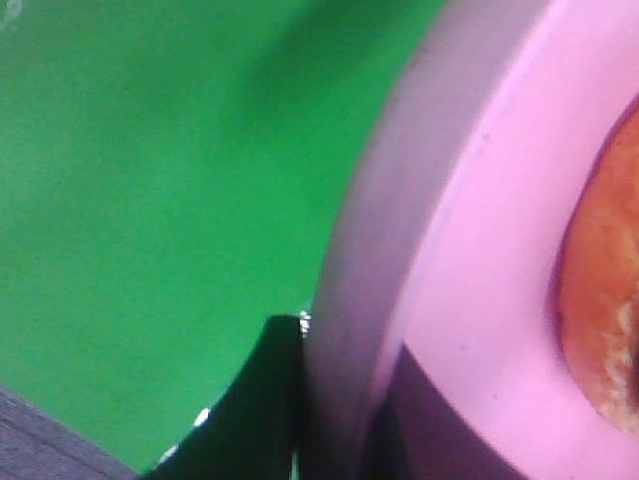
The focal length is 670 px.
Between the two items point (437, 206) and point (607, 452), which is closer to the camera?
point (437, 206)

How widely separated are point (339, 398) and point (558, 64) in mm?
75

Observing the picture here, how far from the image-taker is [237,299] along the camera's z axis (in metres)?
0.244

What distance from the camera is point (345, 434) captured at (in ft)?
0.299

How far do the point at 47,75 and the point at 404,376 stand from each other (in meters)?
0.139

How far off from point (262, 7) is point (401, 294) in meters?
0.157

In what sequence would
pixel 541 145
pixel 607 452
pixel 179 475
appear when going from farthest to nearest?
1. pixel 607 452
2. pixel 541 145
3. pixel 179 475

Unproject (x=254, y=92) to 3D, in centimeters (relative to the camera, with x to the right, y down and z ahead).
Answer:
(-2.1, -4.9, 22.1)

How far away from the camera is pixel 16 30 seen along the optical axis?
0.579 feet

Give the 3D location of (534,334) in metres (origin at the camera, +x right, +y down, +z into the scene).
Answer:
(0.048, 0.021, 0.154)

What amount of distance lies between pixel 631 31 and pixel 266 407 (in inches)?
3.98

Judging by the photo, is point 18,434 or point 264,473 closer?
point 264,473

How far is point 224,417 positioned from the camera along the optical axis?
0.279 ft

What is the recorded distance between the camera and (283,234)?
0.246 m

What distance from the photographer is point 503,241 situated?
0.443 feet

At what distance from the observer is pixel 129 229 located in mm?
213

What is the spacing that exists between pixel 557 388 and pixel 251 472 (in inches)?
4.39

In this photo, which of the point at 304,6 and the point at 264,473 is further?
the point at 304,6

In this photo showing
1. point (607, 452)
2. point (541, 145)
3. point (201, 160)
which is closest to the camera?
point (541, 145)

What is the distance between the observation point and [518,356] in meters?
0.152

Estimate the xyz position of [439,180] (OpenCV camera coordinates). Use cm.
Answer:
(1.4, -0.7, 7.6)

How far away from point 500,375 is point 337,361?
71mm

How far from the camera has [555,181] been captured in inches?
5.47
